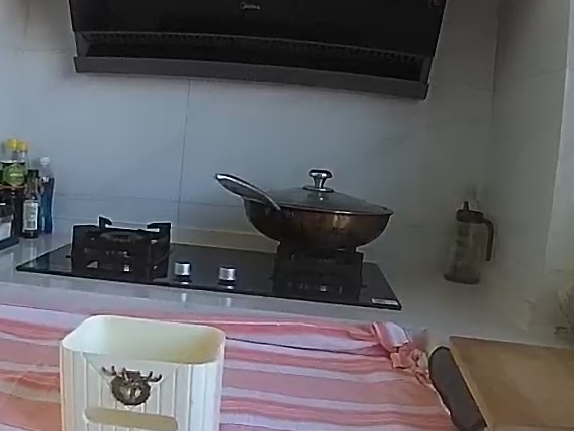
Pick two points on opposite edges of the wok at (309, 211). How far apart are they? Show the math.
Physical span: about 30.0 cm
Endpoints: (245, 214), (389, 208)
Apparent span = sqrt((389 - 245)^2 + (214 - 208)^2) = 144 px
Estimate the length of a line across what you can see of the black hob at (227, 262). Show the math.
Physical span: about 71.7 cm
Endpoints: (64, 245), (386, 280)
Apparent span = sqrt((386 - 64)^2 + (280 - 245)^2) = 324 px
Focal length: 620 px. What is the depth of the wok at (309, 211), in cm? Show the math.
Depth = focal length * physical span / apparent span = 620 * 30.0 / 144 = 129.2 cm
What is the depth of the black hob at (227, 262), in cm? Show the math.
Depth = focal length * physical span / apparent span = 620 * 71.7 / 324 = 137.2 cm
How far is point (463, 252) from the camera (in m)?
1.473
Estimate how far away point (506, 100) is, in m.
1.375
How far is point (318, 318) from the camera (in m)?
1.048
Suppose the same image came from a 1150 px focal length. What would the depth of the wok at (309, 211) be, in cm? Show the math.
Depth = focal length * physical span / apparent span = 1150 * 30.0 / 144 = 239.6 cm
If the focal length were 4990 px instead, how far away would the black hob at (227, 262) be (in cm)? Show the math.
Depth = focal length * physical span / apparent span = 4990 * 71.7 / 324 = 1104.3 cm
